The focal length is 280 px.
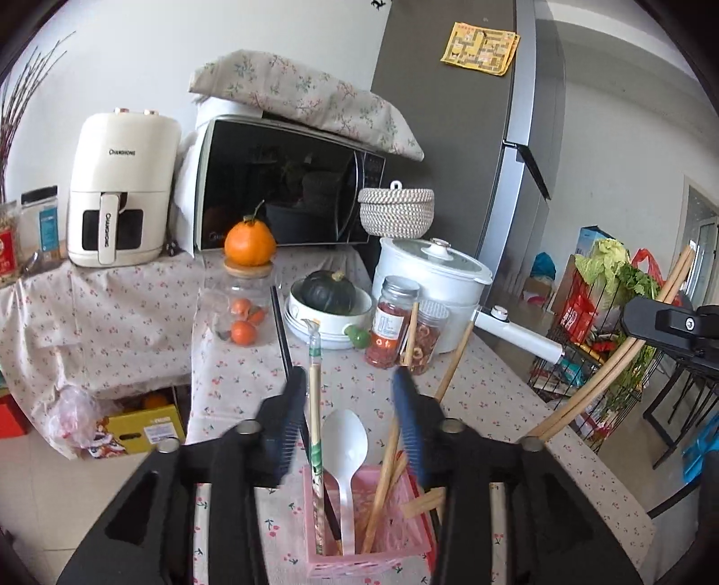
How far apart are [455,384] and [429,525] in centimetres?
27.9

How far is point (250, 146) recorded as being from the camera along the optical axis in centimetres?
41.9

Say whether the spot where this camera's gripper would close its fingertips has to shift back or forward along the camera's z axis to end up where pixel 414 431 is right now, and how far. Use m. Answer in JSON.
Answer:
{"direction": "back", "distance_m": 0.053}

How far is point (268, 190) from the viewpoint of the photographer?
0.49 metres

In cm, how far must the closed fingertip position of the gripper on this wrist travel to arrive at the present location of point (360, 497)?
13.5

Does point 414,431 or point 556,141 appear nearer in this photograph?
point 414,431

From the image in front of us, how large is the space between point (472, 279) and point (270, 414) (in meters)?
0.44

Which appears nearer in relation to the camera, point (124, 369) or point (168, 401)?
point (124, 369)

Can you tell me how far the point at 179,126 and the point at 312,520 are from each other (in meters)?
0.65

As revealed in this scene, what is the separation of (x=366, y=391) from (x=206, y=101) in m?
0.67

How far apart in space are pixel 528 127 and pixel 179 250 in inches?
35.90

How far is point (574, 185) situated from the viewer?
210.2cm

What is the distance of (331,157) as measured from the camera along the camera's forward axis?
21.74 inches

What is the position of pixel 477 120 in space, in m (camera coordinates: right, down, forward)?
(0.366, -0.530, 0.607)

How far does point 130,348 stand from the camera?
0.41 m

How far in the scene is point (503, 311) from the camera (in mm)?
487

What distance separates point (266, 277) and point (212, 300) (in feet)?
0.34

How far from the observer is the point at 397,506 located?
0.552 ft

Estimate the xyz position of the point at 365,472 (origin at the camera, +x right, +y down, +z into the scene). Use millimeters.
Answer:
(10, 124, 176)

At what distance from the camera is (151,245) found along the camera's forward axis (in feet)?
1.39

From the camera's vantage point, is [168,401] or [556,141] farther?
[556,141]

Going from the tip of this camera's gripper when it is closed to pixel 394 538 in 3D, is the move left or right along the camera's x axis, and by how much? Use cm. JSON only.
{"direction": "right", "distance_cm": 3.4}

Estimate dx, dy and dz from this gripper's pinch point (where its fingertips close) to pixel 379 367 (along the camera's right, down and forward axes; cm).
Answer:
(4.8, 7.4, 33.2)

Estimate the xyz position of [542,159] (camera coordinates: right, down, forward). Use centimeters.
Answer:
(67.1, -50.9, 69.9)

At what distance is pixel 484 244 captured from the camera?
2.268ft

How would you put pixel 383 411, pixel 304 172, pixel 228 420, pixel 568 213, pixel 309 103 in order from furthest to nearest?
pixel 568 213, pixel 304 172, pixel 309 103, pixel 383 411, pixel 228 420

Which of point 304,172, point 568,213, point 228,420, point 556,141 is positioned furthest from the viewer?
point 568,213
